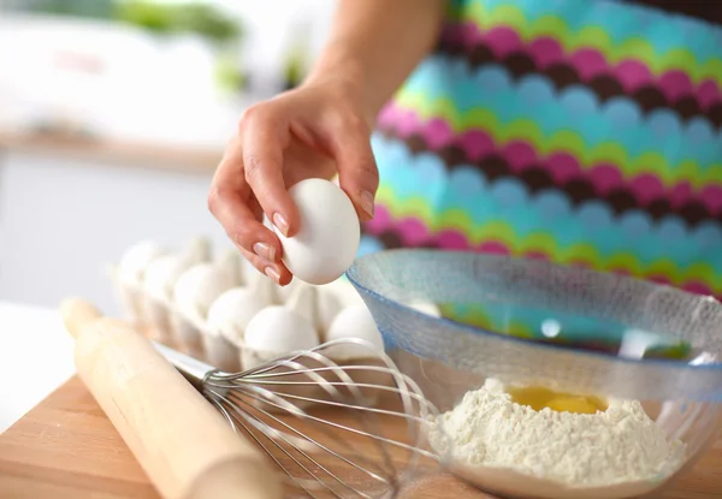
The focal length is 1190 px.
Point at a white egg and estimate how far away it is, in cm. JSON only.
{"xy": [321, 232], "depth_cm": 66.3}
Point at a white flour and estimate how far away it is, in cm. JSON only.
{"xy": [557, 440], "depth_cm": 61.0}
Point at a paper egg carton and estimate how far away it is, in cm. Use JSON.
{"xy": [235, 307], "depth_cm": 75.2}
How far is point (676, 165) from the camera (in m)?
0.95
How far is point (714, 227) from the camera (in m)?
0.97
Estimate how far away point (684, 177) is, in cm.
95.7
